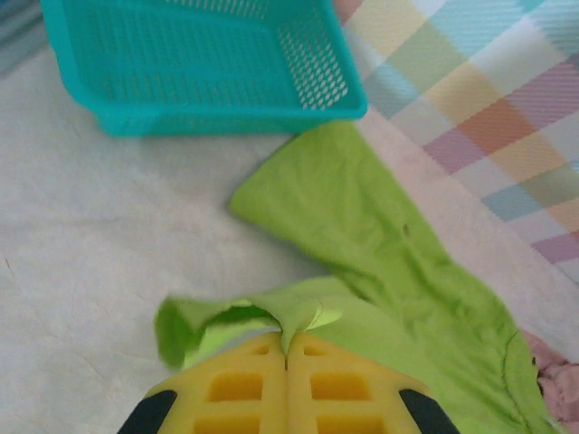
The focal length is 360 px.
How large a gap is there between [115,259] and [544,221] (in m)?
0.788

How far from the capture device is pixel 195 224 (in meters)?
0.408

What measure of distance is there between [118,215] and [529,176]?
0.688m

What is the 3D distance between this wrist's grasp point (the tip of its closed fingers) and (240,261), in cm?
33.3

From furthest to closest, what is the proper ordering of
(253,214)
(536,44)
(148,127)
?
1. (536,44)
2. (253,214)
3. (148,127)

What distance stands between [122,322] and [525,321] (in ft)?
2.327

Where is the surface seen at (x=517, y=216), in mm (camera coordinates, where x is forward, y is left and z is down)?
(730, -485, -3)

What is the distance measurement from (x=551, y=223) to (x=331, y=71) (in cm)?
56.8

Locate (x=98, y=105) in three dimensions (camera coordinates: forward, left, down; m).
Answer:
(0.287, 0.151, -0.092)

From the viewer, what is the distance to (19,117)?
1.153ft

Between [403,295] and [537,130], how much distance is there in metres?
0.366

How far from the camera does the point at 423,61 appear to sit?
0.556m

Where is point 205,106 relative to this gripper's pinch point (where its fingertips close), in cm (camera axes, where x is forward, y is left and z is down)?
(24.4, 7.5, -14.2)

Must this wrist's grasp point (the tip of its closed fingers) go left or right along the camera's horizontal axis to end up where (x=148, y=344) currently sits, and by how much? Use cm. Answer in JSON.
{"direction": "left", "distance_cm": 13.3}

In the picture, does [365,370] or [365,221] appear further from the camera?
[365,221]

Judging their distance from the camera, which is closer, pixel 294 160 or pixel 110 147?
pixel 110 147

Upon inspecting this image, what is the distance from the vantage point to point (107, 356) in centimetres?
32.4

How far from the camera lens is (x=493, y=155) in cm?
64.2

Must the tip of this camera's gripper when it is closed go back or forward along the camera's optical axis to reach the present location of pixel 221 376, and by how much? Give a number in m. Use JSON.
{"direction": "back", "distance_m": 0.023}

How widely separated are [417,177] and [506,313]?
264 millimetres

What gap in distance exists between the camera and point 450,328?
0.500m

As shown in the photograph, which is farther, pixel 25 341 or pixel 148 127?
pixel 148 127

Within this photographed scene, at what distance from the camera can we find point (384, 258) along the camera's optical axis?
49.5 cm

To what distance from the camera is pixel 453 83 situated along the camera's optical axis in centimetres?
56.8

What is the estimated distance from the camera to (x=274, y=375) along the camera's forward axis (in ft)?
0.225

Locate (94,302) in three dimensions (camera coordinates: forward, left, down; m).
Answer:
(0.334, 0.180, 0.080)

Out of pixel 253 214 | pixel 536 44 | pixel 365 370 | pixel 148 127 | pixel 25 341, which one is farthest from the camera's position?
pixel 536 44
